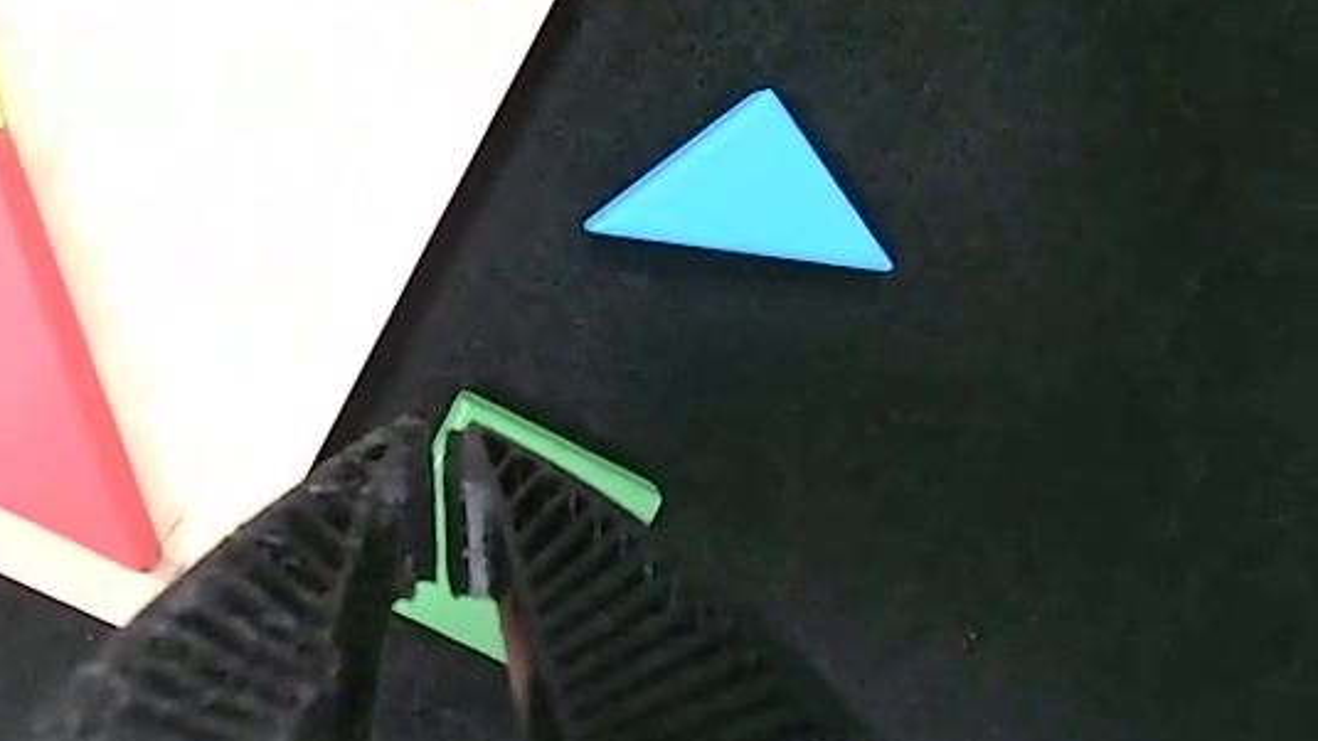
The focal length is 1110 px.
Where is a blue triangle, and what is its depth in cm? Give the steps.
Location: (752, 190)
Endpoints: (737, 253), (759, 92)
Size in pixels = sqrt((759 - 737)^2 + (253 - 92)^2) = 162 px
True size ≈ 2.4 cm
Depth = focal length * true size / size in pixels = 1110 * 2.4 / 162 = 16.4 cm
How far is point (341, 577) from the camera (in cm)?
10.4
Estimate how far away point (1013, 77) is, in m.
0.174
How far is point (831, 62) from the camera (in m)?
0.171
